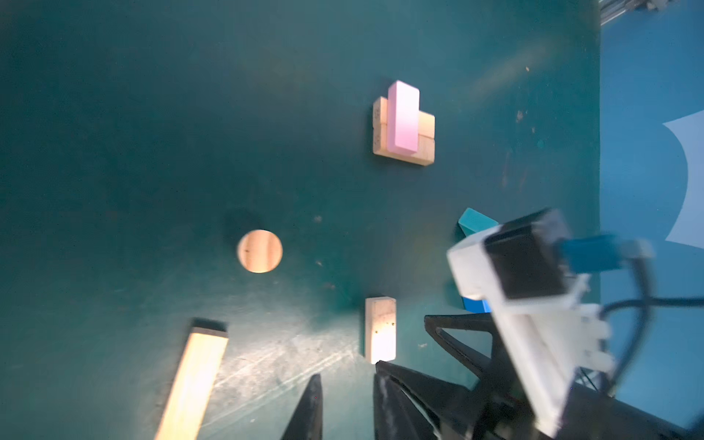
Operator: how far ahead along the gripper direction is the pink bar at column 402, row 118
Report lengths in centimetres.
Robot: 20.5 centimetres
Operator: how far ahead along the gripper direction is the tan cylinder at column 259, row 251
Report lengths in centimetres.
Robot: 9.7 centimetres
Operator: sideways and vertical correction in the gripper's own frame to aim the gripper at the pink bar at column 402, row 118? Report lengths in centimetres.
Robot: 5.8 centimetres to the right; 7.8 centimetres up
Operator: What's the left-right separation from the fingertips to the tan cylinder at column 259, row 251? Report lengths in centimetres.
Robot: 6.3 centimetres to the left
